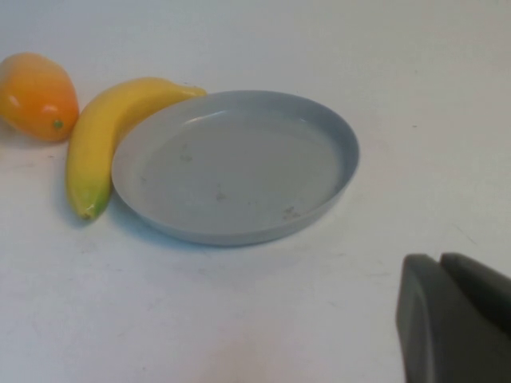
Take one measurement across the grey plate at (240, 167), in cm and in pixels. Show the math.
Actual span ≈ 17.9 cm
Opposite edges: (113, 183), (358, 152)
Span in the image = √((358 - 113)² + (183 - 152)²) = 247 px
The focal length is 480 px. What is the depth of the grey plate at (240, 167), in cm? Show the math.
Distance from the camera = focal length × actual span / span in the image = 480 × 17.9 / 247 = 34.8 cm
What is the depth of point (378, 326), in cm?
26.0
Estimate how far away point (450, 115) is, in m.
0.42
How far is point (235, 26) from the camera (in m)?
0.60
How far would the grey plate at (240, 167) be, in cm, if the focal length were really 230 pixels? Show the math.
Distance from the camera = focal length × actual span / span in the image = 230 × 17.9 / 247 = 16.7 cm
